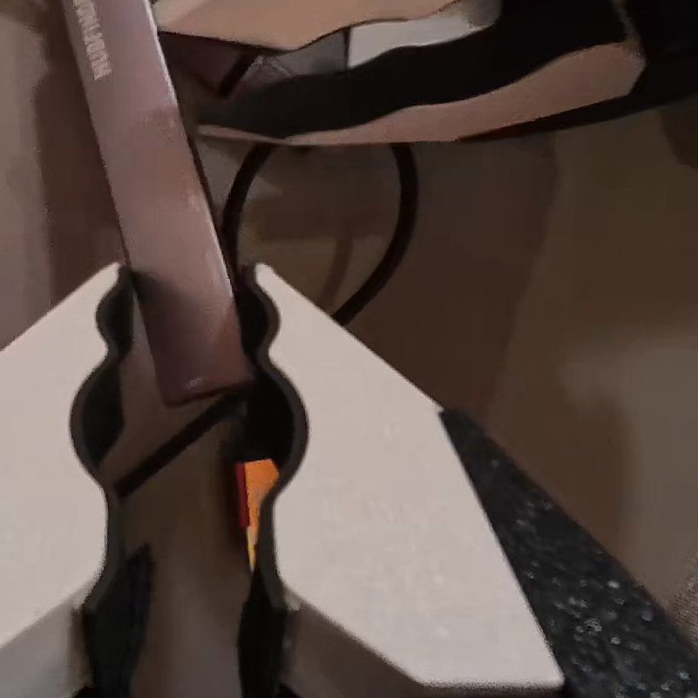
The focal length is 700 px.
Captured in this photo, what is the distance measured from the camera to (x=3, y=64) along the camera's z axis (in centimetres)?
16.0

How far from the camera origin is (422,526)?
0.270ft

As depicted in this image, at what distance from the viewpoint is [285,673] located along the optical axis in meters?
0.08

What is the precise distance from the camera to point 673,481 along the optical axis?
26.9cm

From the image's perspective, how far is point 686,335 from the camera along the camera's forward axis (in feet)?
0.88

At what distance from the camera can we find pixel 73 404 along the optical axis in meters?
0.09

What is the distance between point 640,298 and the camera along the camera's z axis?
0.26 m
